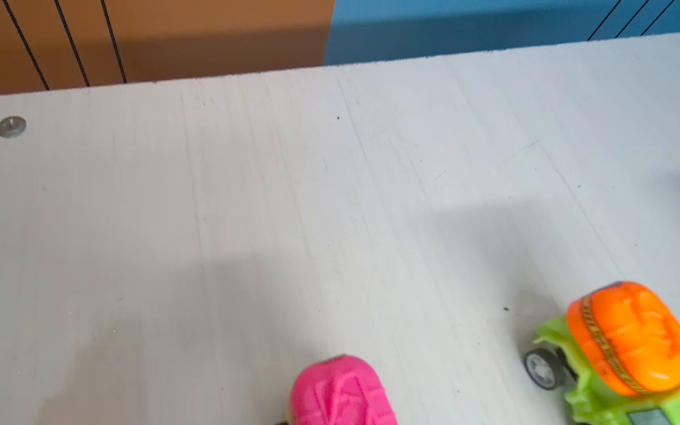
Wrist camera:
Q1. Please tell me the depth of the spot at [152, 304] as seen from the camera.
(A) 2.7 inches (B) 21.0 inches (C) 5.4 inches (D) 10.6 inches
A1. (C)

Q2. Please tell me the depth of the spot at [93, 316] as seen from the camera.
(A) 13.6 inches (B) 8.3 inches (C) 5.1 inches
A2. (C)

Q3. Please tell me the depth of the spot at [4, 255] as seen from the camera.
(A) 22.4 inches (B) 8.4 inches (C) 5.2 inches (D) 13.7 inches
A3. (C)

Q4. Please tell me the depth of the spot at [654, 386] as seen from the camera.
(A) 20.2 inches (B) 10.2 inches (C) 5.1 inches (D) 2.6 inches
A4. (C)

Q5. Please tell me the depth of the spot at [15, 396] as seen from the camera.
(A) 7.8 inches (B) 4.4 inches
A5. (B)

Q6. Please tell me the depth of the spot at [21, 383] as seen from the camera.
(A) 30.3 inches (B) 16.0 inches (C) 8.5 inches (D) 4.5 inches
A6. (D)

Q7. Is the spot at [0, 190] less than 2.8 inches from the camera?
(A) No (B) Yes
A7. (A)

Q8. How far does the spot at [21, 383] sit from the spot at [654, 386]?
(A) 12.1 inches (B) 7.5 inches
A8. (B)

